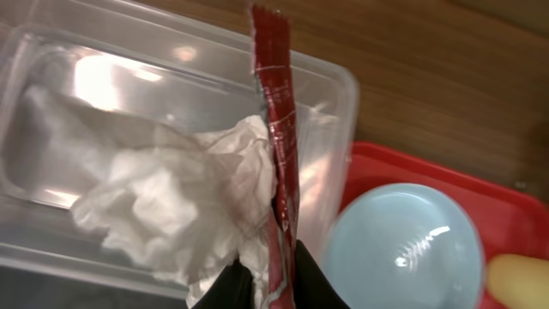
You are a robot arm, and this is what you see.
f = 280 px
Prompt: In the actual world, the spot at pixel 384,87 is how far from the tub near 339,95?
a) 11 cm
b) 6 cm
Response: b

Prompt: Range to the tub near 339,95?
a) 8 cm
b) 16 cm
c) 60 cm
d) 31 cm
Response: d

Prompt: Check: the spot at pixel 71,176 nearer than 22 cm to camera?
a) No
b) Yes
Response: a

Prompt: Find the distance between the spot at pixel 316,19 and the spot at pixel 309,35. [centimetres] Round it.
Response: 2 cm

Prompt: How far away does the spot at pixel 446,176 sit from the point where this was shot?
a) 15 cm
b) 68 cm
c) 32 cm
Response: c

Prompt: From the camera, how far is the spot at pixel 482,257?
a) 16 cm
b) 31 cm
Response: b

